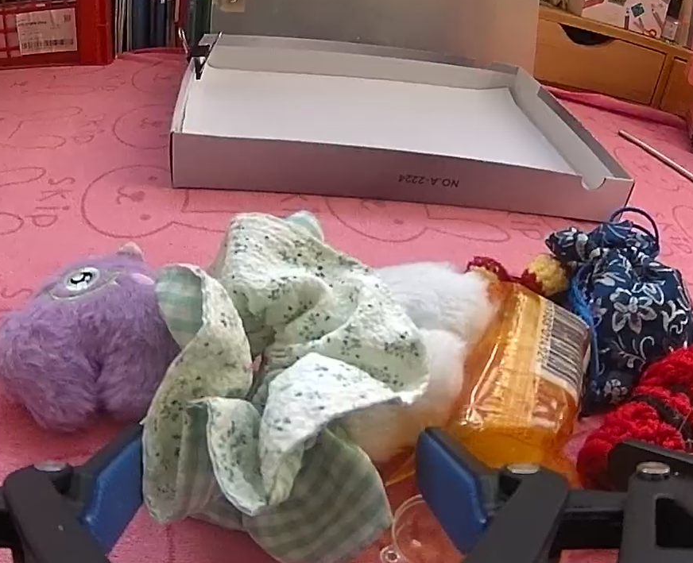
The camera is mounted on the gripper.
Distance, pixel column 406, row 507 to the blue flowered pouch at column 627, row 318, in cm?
Approx. 13.7 cm.
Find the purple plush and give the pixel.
column 83, row 349
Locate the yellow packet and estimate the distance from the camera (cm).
column 524, row 381, 19.4 cm
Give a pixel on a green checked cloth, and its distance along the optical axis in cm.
column 281, row 405, 14.3 cm
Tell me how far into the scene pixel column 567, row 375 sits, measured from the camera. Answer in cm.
Approx. 20.2 cm.
